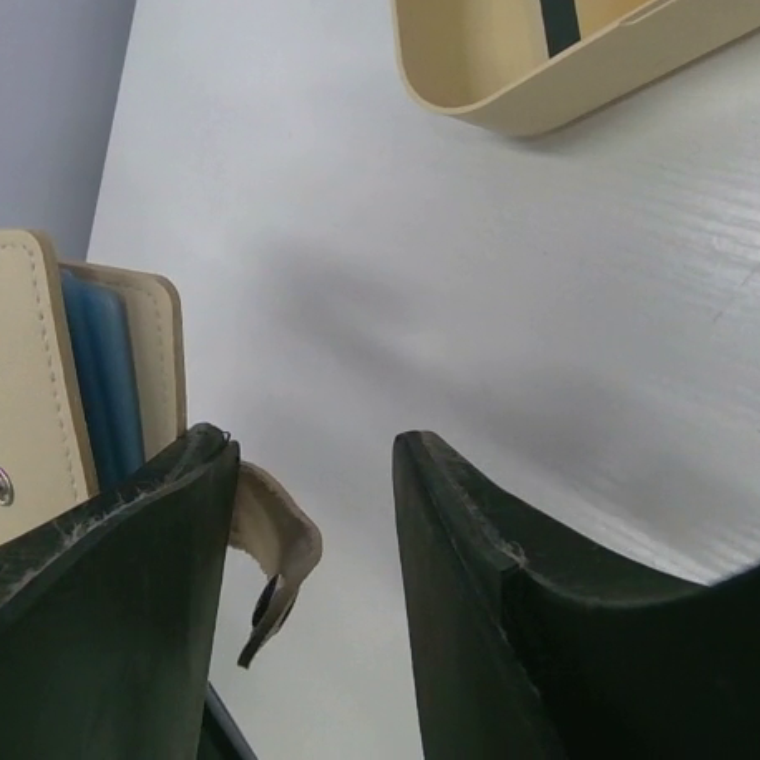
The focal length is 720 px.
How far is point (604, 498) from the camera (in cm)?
23.1
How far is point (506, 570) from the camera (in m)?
0.076
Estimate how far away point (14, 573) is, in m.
0.073
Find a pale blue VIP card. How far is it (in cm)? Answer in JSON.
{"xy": [95, 307], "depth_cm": 13.1}
